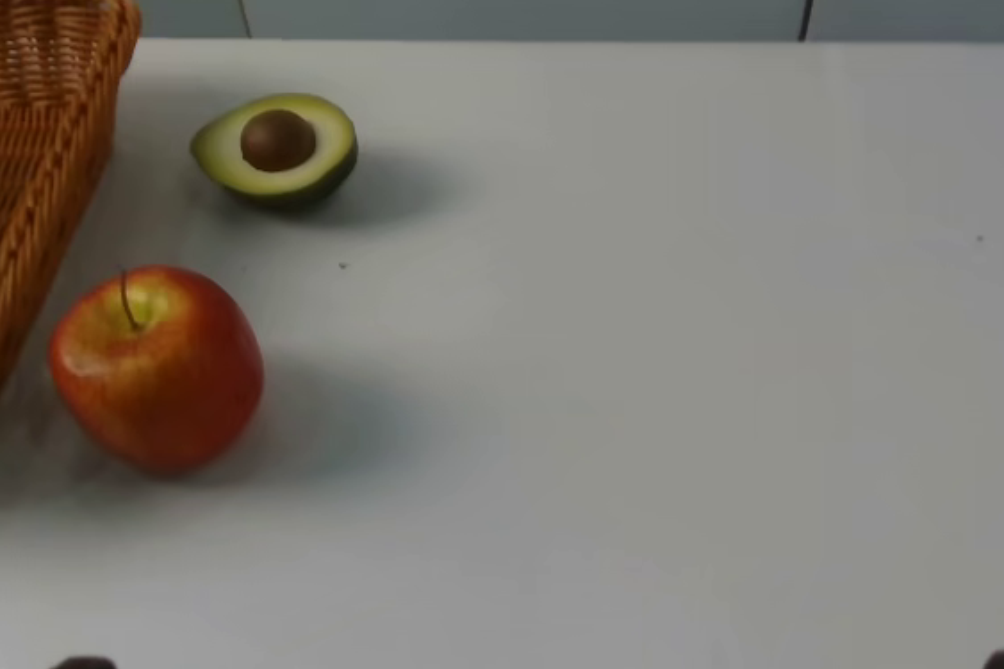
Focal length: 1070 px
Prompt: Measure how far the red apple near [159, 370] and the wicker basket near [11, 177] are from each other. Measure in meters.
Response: About 0.224m.

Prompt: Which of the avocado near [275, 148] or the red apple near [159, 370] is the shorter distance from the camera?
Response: The red apple.

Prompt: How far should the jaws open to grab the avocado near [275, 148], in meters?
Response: Looks like 0.082m.

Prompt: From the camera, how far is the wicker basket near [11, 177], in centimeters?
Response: Roughly 56.6cm.

